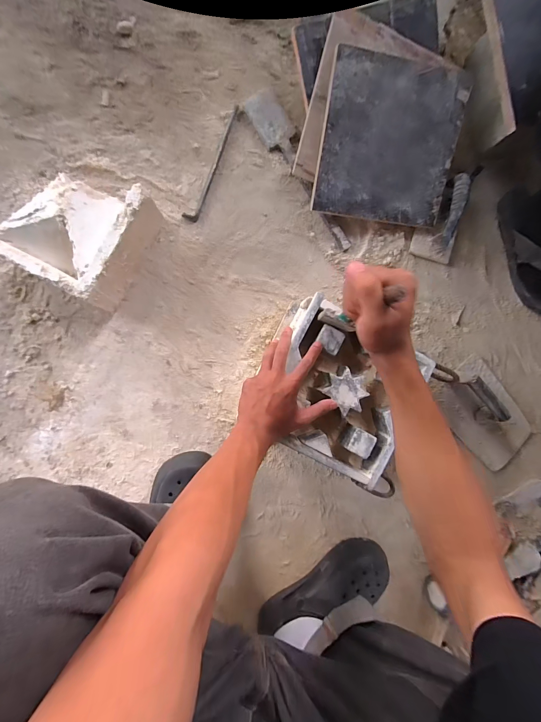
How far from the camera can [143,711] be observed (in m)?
0.140

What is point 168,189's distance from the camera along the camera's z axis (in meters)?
0.564

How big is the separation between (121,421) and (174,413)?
0.093 m

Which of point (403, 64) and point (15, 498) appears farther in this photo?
point (403, 64)

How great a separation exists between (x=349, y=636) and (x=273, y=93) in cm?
92.6

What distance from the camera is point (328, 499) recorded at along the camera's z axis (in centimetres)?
61.4

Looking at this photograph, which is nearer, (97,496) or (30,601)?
(30,601)

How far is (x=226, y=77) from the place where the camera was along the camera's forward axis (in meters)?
0.568

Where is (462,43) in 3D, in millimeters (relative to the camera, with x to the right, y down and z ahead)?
(386, -637, 611)

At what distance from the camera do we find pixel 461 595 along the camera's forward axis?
296mm

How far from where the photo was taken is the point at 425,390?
1.032 ft

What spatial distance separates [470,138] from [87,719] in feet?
2.962

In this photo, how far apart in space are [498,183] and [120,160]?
0.742m

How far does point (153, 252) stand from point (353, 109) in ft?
1.404

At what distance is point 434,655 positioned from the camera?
40.0 centimetres

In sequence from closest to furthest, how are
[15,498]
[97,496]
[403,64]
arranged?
1. [15,498]
2. [97,496]
3. [403,64]

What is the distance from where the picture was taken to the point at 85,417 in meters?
0.552

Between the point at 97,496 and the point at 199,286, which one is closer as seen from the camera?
the point at 97,496

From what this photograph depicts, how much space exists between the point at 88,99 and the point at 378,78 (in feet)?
1.700

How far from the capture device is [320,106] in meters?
0.523

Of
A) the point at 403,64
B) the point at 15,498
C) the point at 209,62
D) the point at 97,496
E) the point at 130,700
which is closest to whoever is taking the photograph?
the point at 130,700

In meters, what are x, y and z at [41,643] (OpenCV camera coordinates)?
(-0.116, 0.143, 0.154)

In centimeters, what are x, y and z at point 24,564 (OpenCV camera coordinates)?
(-12.6, 10.4, 15.6)
